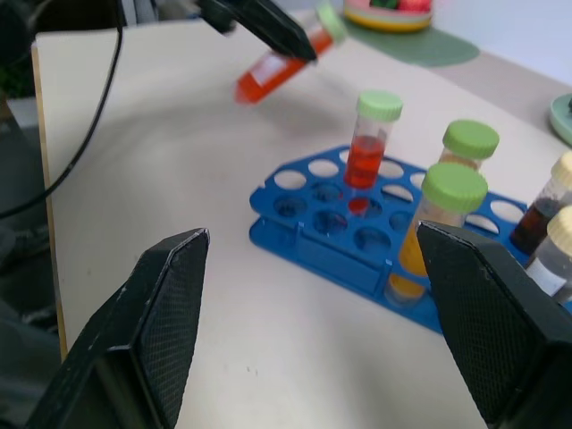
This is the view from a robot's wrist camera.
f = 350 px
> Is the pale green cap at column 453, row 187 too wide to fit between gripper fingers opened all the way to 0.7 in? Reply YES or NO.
YES.
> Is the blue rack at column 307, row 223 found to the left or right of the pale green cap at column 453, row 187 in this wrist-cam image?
Left.
